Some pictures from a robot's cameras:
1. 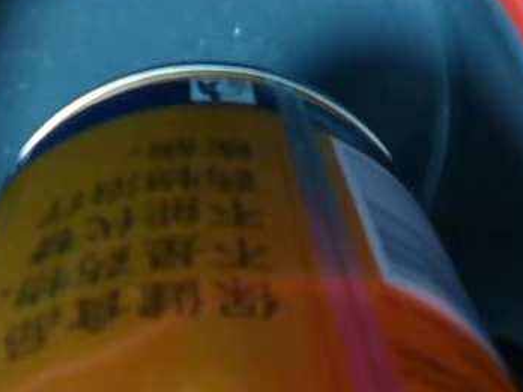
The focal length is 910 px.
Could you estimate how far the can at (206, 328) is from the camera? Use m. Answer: 0.073 m
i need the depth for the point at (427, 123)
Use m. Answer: 0.193 m
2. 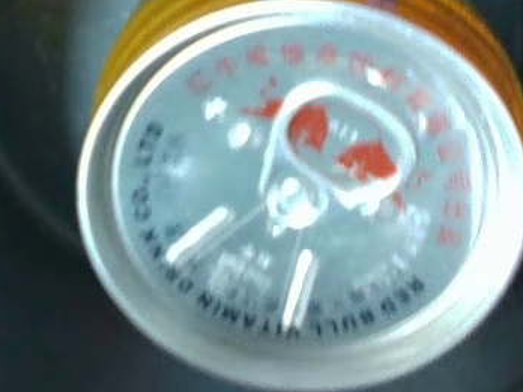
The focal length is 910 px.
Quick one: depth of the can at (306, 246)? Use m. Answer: 0.132 m
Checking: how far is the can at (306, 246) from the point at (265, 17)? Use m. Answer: 0.035 m
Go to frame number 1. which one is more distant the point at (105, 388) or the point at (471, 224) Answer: the point at (471, 224)
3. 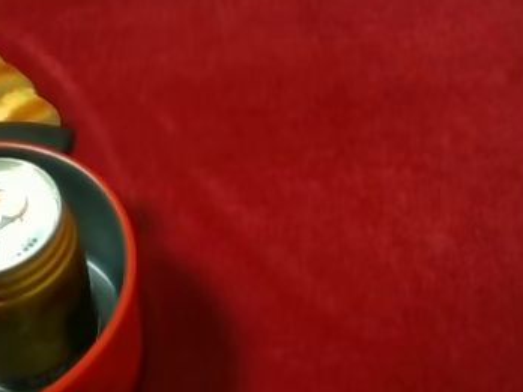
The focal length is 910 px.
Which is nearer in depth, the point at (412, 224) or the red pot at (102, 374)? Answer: the red pot at (102, 374)
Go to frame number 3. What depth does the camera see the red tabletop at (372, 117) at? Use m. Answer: 0.523 m
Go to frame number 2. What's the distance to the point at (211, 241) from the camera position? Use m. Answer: 0.132 m
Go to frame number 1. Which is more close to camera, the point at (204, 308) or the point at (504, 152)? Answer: the point at (204, 308)
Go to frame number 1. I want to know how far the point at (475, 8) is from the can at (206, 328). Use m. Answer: 0.080 m
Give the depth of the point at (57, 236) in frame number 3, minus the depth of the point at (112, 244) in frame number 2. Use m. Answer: 0.226 m
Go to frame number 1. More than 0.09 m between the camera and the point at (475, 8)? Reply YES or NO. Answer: YES
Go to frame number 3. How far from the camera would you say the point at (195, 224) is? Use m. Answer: 0.475 m
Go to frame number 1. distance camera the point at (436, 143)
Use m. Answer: 0.193 m
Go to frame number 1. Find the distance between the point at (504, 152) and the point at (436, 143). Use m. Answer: 0.037 m
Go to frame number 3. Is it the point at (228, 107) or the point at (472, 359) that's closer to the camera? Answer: the point at (472, 359)
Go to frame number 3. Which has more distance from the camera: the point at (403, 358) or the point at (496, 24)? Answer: the point at (496, 24)
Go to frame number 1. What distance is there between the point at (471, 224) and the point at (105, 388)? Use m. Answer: 0.119 m
